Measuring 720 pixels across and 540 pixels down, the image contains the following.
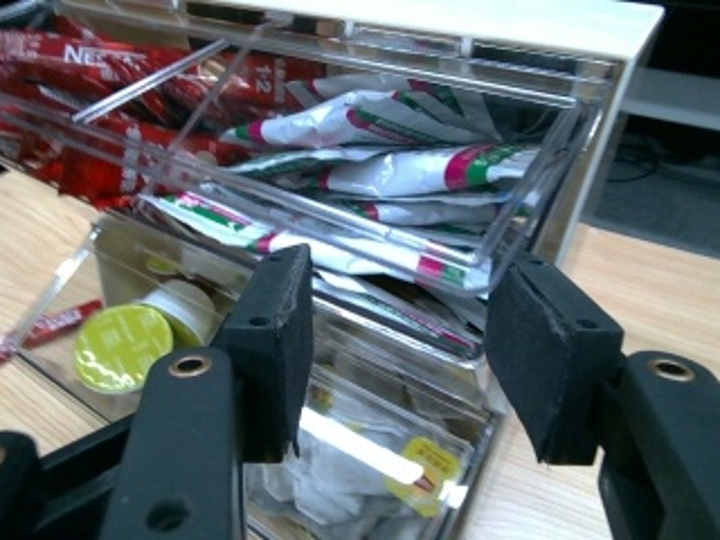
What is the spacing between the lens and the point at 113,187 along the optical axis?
0.17 meters

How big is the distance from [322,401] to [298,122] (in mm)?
144

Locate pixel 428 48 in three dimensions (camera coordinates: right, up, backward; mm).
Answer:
(22, 72, -157)

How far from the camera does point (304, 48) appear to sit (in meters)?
0.18

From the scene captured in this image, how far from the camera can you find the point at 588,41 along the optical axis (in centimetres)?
13.9

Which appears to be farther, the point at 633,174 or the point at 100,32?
the point at 633,174

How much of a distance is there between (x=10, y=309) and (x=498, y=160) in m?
0.45

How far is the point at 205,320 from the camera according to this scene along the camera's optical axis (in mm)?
296

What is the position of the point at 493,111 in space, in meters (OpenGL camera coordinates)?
(0.044, 0.052, -0.158)

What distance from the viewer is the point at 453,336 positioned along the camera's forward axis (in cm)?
11.7

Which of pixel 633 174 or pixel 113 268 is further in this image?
pixel 633 174

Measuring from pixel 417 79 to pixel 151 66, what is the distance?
0.12 metres

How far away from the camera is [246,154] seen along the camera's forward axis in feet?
0.62

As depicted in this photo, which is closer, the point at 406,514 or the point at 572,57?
the point at 572,57

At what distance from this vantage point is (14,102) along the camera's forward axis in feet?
0.63

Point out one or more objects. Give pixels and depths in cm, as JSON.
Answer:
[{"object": "yellow tag", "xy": [426, 462], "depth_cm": 23.0}, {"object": "green lid", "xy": [122, 345], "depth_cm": 27.3}]

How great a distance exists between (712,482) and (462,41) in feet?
0.45

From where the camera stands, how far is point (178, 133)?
0.18m
